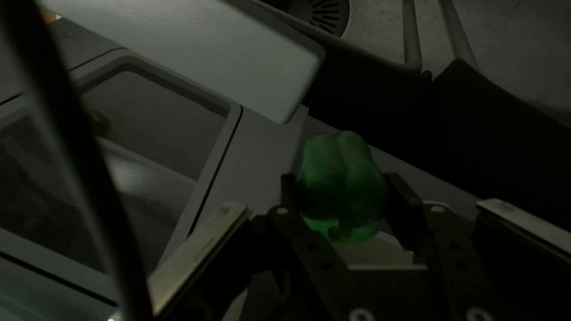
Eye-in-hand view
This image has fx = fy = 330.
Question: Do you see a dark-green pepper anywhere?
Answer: yes

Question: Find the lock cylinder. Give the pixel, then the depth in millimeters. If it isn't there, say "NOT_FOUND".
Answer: NOT_FOUND

